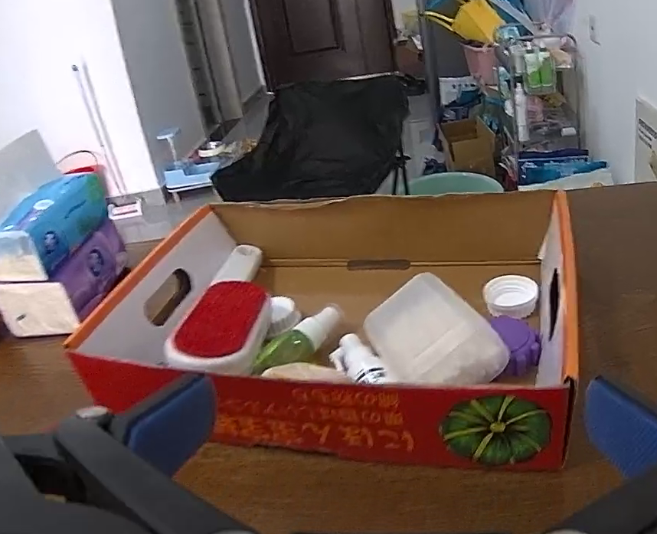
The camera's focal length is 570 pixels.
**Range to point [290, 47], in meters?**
Point [290, 47] lies at roughly 4.60 meters from the camera.

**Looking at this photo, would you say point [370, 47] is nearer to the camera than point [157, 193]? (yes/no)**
no

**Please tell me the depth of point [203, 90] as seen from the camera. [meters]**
Point [203, 90] sits 3.72 meters from the camera.

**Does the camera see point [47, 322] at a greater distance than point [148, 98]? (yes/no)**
no

